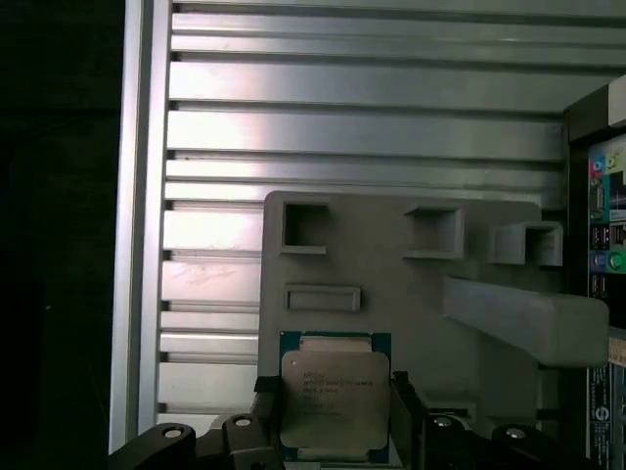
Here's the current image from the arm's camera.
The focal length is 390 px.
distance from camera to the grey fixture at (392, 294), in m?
I'd estimate 0.300 m.

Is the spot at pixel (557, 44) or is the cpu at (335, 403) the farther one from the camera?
It's the spot at pixel (557, 44).

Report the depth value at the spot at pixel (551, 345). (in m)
The camera is 0.161 m from the spot at pixel (551, 345).

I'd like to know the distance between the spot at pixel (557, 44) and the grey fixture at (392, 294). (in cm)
About 24.5 cm, straight-line.

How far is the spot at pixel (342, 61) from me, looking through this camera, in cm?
Around 31.3 cm.

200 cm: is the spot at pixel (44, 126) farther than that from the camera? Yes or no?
no

